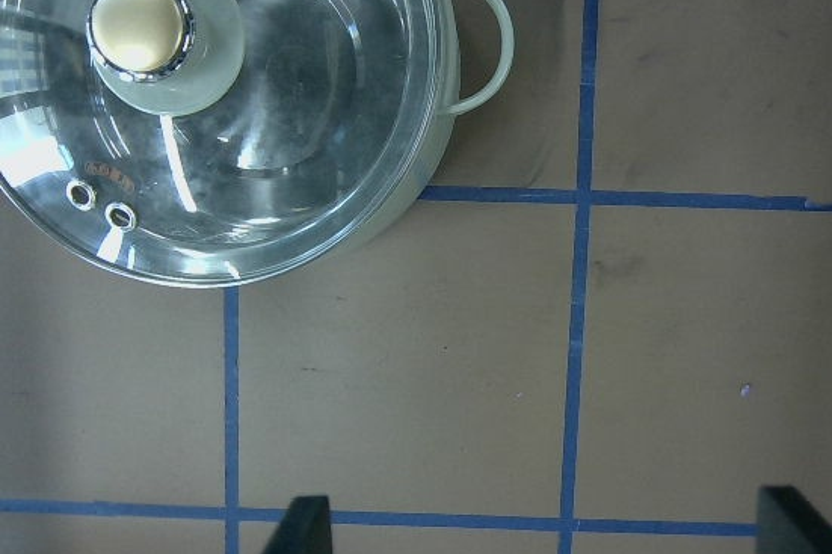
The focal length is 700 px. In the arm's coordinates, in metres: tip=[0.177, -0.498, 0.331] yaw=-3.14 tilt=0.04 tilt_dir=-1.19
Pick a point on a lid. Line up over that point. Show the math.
Lid: at (219, 52)
Going straight down, the gripper lands at: (512, 303)
Gap right in the picture ≈ -0.128 m
Gap up in the picture ≈ 0.136 m
Picture right, in the arm's axes = (cos(yaw), sin(yaw)) = (cos(-3.14), sin(-3.14)) = (-1.000, -0.002)
Picture up, in the arm's axes = (-sin(yaw), cos(yaw)) = (0.002, -1.000)
Move = gap right × picture right + gap up × picture up = -0.128 × (-1.000, -0.002) + 0.136 × (0.002, -1.000) = (0.128, -0.136) m
New position = tip + move = (0.177, -0.498) + (0.128, -0.136) = (0.305, -0.634) m
Distance to move = √(0.128² + (-0.136)²) = 0.187 m
Lined up before the move (within 0.02 m)? 0.187 ≥ 0.02, so no
